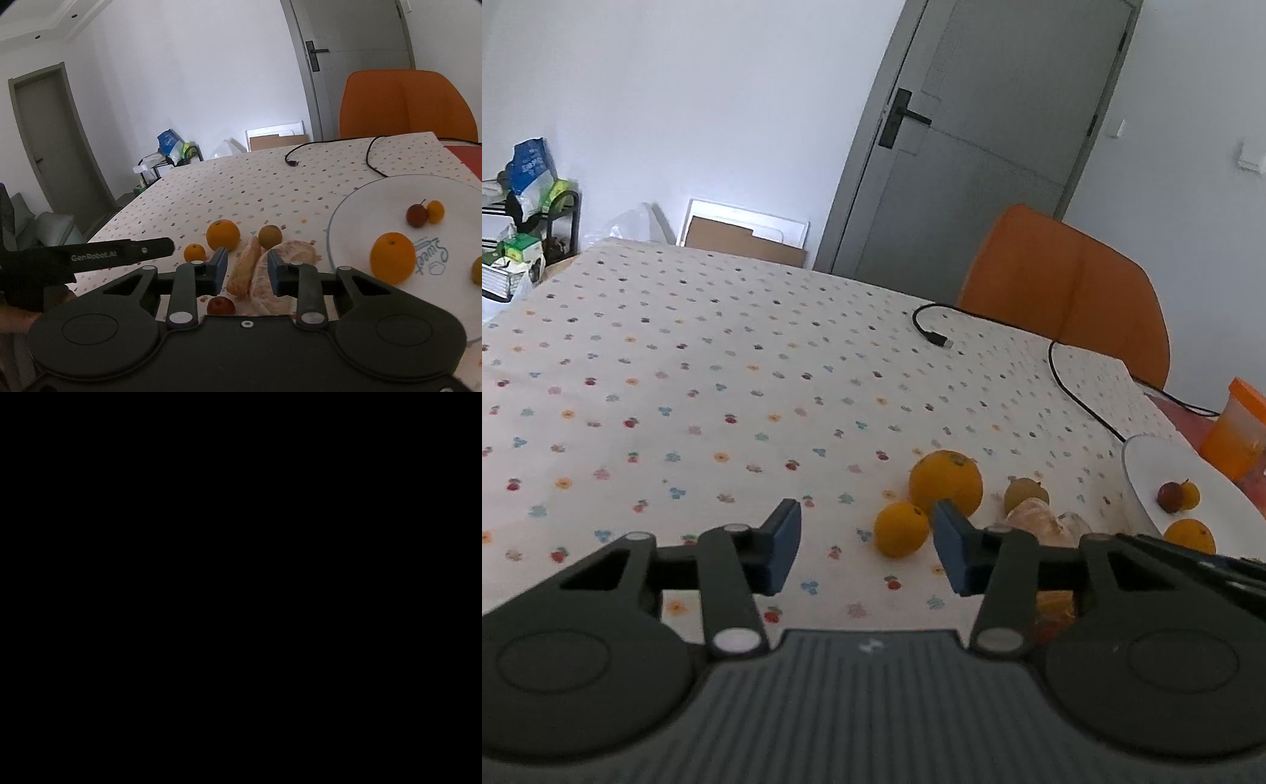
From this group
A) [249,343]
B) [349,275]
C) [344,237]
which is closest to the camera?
[249,343]

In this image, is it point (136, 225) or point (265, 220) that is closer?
point (265, 220)

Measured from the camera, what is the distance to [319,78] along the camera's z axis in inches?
54.30

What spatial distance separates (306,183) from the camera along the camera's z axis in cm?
34.5

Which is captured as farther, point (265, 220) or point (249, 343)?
point (265, 220)

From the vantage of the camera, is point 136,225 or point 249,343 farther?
point 136,225

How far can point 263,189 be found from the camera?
1.203 ft

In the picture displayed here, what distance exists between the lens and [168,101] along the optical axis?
5.885ft

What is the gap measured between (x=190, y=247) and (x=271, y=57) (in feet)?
5.256

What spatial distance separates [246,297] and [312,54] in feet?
5.352

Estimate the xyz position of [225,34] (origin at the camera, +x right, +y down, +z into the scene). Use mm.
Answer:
(-173, -1259, 1368)

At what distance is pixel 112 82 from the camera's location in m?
1.799

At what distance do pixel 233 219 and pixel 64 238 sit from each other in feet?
5.201

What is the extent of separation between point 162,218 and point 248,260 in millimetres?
230

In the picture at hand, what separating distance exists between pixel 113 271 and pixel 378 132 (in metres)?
0.700

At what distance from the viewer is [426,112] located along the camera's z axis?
0.491 meters

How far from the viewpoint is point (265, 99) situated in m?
1.591

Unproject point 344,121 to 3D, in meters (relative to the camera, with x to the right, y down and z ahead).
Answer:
(0.270, -0.220, 0.561)

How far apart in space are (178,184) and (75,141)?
239.8 centimetres

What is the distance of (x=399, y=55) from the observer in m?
1.073

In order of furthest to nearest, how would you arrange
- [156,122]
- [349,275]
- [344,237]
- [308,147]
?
[156,122]
[308,147]
[344,237]
[349,275]

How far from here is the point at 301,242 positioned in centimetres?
22.1

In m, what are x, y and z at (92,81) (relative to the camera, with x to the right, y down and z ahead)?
(-1.749, -1.341, 1.820)
